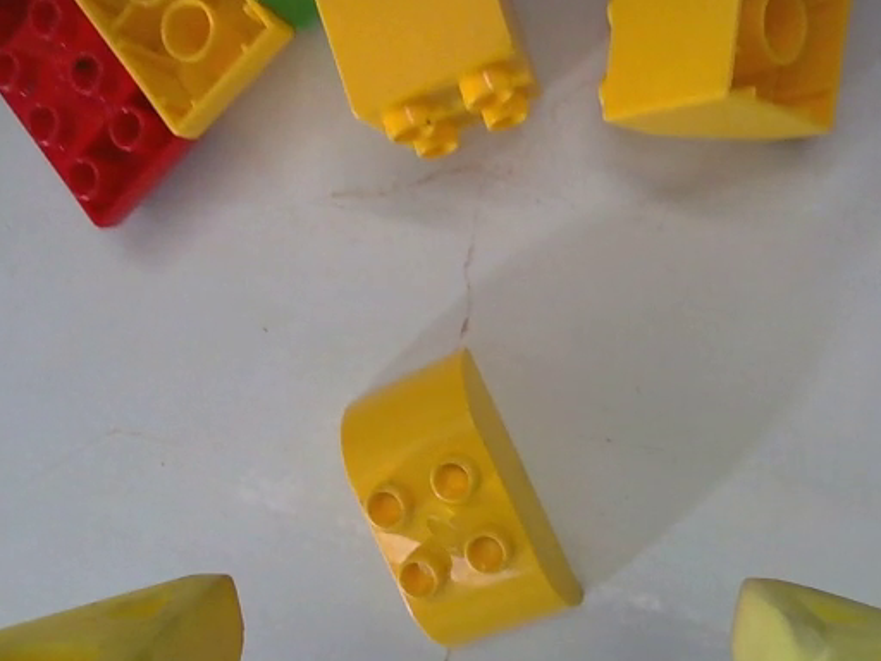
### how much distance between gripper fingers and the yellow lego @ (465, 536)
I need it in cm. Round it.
about 4 cm

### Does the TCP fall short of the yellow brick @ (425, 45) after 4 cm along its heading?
yes

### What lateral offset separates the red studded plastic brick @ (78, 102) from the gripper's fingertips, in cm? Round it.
9 cm to the left

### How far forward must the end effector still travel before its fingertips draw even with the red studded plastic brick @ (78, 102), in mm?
about 93 mm

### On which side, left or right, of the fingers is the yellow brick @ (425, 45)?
left

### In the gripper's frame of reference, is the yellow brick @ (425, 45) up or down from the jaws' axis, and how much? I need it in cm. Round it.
7 cm up

